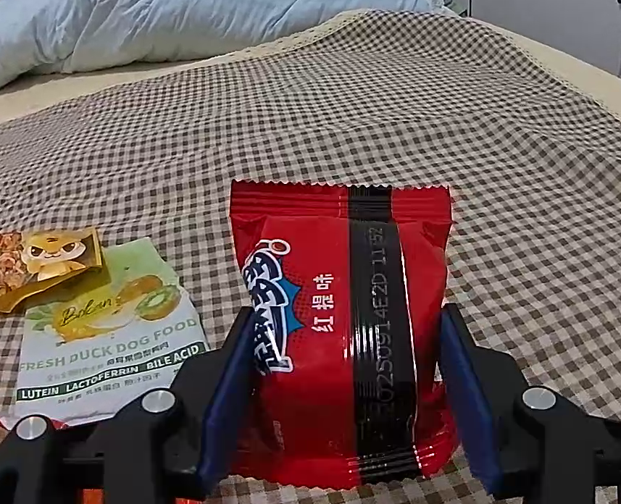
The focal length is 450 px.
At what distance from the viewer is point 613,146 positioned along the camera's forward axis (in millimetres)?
372

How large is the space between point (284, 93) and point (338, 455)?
54.4cm

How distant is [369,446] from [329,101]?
0.485 meters

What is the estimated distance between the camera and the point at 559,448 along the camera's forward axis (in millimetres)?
60

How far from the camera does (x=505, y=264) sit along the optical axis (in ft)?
0.909

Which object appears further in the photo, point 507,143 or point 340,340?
point 507,143

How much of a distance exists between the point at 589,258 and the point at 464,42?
50.8cm

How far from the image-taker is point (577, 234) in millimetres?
288

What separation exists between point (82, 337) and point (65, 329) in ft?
0.062

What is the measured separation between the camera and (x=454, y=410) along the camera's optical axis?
3.55 inches

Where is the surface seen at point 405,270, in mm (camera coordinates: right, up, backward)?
(25, -5, -116)

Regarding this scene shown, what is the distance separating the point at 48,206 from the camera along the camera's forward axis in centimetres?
39.8

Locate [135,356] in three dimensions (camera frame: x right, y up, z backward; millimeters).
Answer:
(-104, -64, -247)

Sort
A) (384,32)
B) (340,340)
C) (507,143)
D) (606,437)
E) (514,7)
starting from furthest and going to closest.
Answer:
(514,7), (384,32), (507,143), (340,340), (606,437)

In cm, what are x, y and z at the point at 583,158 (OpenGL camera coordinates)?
(24.7, 8.0, -34.4)

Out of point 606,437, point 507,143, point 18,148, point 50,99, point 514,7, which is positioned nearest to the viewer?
point 606,437

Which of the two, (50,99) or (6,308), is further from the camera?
(50,99)

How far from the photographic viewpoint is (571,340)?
0.714 ft

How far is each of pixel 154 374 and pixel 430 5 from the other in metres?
0.838

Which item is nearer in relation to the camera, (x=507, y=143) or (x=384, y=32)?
(x=507, y=143)

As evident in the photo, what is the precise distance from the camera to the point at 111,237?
0.348m

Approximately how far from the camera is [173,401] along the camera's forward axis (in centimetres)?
7.9

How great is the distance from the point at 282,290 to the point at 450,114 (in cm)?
42.7
